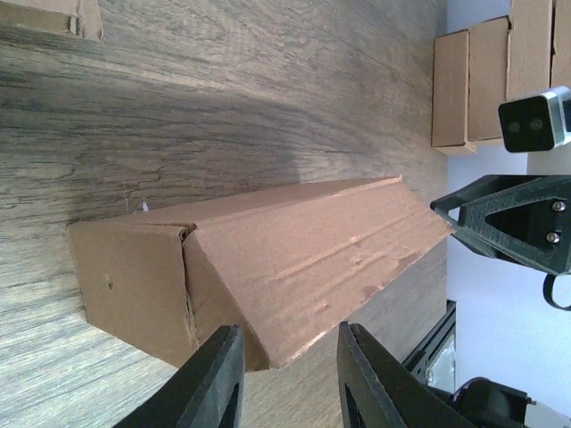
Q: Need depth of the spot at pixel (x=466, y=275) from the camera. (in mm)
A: ~713mm
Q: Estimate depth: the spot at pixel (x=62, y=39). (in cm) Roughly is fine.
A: ~16cm
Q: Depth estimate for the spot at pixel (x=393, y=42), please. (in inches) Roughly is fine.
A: ~18in
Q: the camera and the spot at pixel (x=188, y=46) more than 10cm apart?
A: Yep
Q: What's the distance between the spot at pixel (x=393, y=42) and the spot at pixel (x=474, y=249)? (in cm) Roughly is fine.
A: ~31cm
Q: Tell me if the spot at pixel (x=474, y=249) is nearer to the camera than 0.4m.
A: Yep
